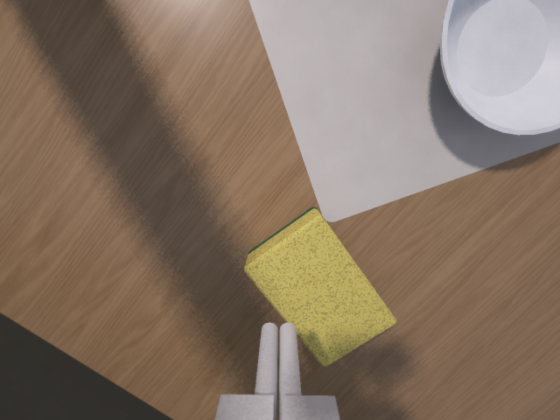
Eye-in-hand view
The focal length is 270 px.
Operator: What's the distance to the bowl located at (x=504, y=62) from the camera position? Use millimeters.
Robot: approx. 189 millimeters
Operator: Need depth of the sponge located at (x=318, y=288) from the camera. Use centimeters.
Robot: approx. 19.2 centimeters
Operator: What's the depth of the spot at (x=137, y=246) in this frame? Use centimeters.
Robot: approx. 21.8 centimeters
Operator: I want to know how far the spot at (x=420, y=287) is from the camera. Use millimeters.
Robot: approx. 230 millimeters
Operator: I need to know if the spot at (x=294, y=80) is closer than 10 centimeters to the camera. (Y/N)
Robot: N
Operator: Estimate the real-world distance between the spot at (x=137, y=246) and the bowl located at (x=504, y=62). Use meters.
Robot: approx. 0.303 meters
